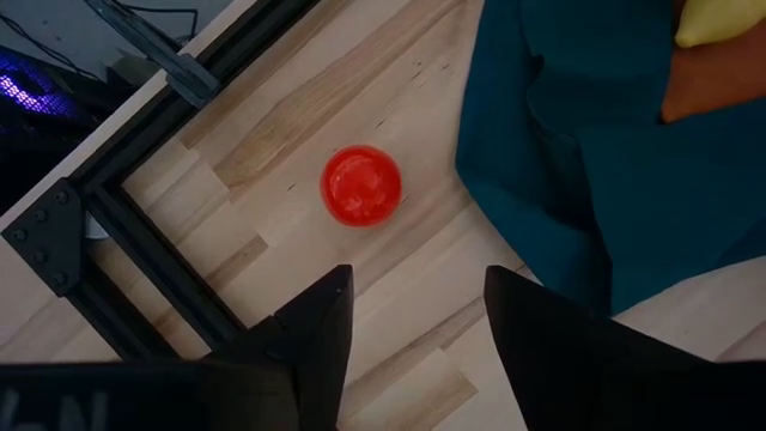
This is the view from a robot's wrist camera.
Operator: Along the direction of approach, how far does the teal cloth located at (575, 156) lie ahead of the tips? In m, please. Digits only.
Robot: 0.159
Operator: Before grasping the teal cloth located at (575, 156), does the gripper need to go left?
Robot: No
